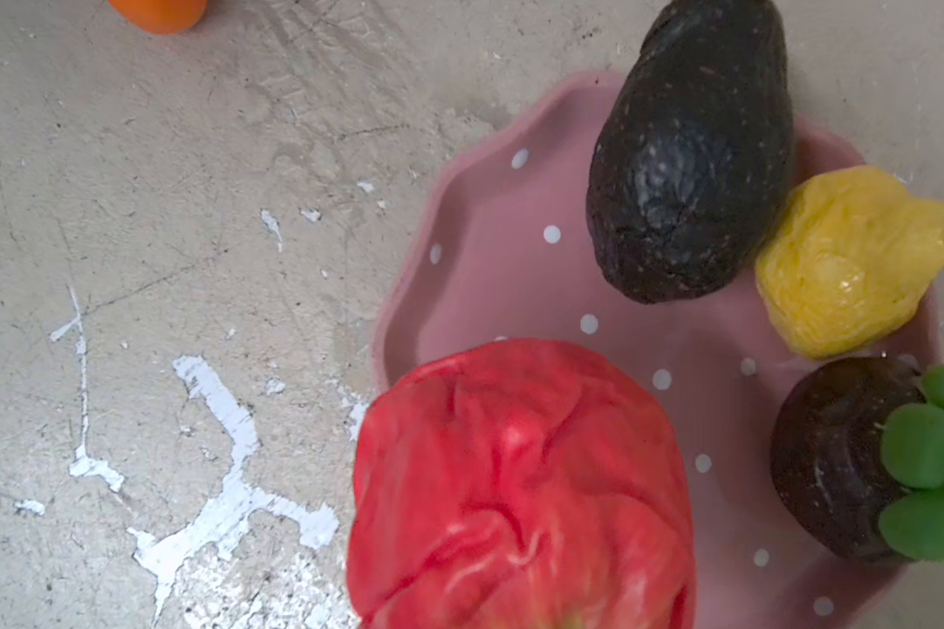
The horizontal direction the dark avocado @ <688, 178> must move in the image to reach the pink dotted fruit bowl @ <502, 272> is left.
Horizontal move in the image needed to bring the yellow fruit @ <863, 243> to the pink dotted fruit bowl @ <502, 272>: left.
